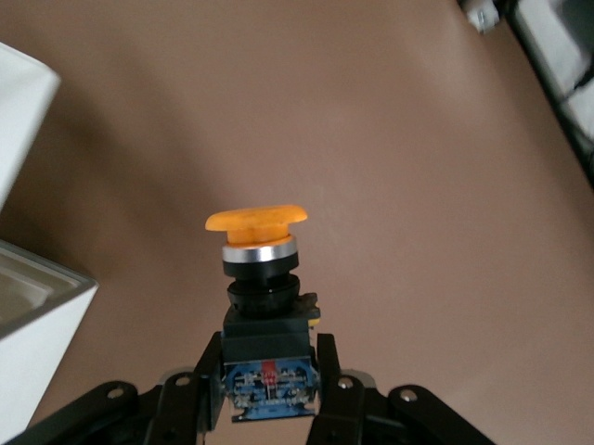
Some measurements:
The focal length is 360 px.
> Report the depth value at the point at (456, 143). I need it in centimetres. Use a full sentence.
Relative to the camera, the point at (456, 143) sits at a depth of 45.8 cm.
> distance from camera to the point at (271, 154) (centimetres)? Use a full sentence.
The point at (271, 154) sits 44.0 cm from the camera.
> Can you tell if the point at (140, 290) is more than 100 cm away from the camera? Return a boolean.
False
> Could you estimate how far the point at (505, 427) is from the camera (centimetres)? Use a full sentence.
Looking through the camera, the point at (505, 427) is about 50.2 cm away.
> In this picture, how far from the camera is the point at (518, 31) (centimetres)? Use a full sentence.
From the viewpoint of this photo, the point at (518, 31) is 44.4 cm away.
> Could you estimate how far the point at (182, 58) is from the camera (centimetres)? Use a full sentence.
In this image, the depth of the point at (182, 58) is roughly 42.1 cm.
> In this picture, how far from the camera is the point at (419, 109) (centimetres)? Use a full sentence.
The picture puts the point at (419, 109) at a depth of 45.0 cm.
